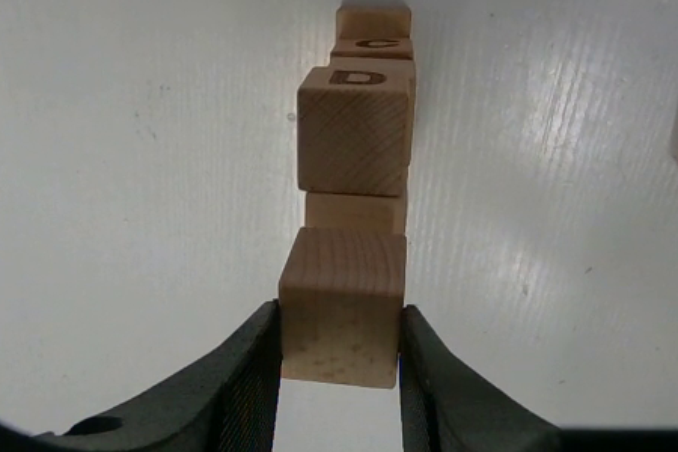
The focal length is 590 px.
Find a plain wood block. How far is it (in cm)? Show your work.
Location: (354, 109)
Edge pixels: (297, 128), (409, 128)
Apparent span = 409 - 297 = 112 px
Actual span ≈ 3.0 cm
Depth = focal length · actual span / apparent span = 590 · 3.0 / 112 = 15.8 cm
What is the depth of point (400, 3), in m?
0.242
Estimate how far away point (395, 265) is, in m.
0.149
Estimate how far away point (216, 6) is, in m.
0.247
